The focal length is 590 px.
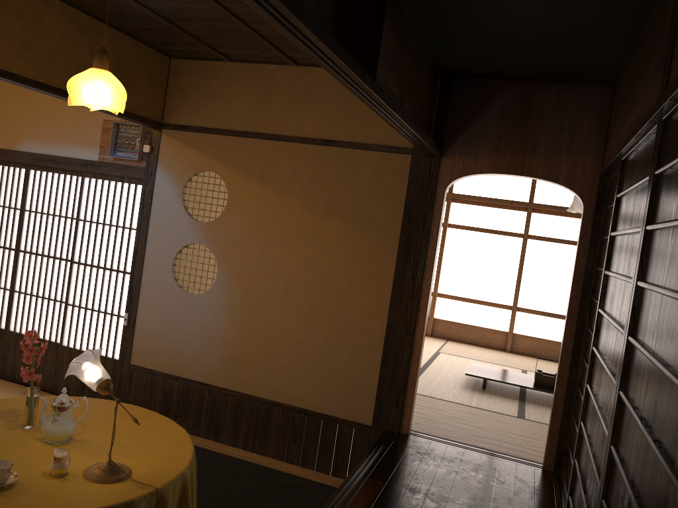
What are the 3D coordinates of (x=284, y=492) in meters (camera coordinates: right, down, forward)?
(-0.37, 1.75, 4.01)

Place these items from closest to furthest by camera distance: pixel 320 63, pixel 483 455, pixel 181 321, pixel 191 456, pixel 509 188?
pixel 320 63, pixel 191 456, pixel 483 455, pixel 181 321, pixel 509 188

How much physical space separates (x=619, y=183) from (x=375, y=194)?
1801 millimetres

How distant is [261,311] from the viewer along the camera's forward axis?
4596mm

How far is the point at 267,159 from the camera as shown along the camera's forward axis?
461cm

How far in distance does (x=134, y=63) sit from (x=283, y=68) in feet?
3.73

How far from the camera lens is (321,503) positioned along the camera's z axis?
3936mm

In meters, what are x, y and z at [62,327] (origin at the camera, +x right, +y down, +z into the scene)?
(-2.46, 0.81, 5.22)

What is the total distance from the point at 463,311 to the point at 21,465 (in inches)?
414

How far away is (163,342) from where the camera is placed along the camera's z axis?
4.87 m

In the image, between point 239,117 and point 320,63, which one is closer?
point 320,63

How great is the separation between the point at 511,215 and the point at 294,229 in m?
8.55

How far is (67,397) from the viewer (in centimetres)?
272

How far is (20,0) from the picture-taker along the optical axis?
3.49 m

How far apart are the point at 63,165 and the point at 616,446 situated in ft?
16.0

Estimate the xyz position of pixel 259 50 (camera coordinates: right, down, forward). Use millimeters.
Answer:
(-585, -1368, 4301)

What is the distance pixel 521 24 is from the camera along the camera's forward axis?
9.86 ft

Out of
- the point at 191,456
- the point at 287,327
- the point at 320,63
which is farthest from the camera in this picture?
the point at 287,327

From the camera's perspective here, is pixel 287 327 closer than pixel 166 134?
Yes

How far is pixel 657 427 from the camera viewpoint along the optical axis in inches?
59.9

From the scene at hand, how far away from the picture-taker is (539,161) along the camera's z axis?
3966mm

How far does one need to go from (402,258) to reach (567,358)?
1285mm

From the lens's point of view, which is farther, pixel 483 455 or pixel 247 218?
pixel 247 218
